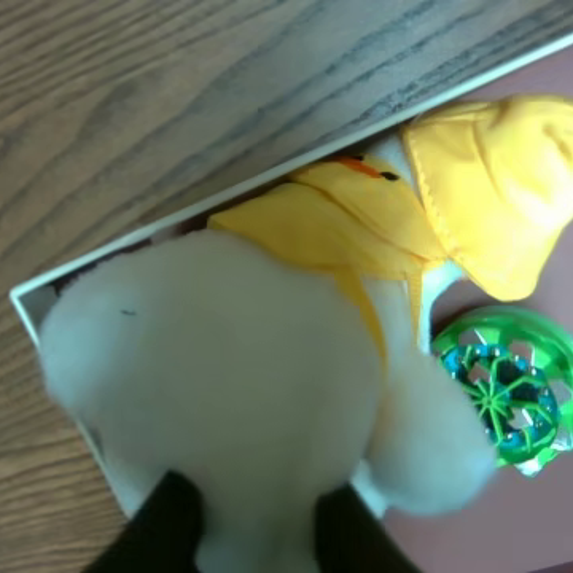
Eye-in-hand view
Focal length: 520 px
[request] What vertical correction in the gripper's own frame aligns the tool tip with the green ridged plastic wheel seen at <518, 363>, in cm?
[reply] It's 2.2 cm down in the gripper's frame.
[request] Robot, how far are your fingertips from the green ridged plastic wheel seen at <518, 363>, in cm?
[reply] The gap is 10.8 cm.
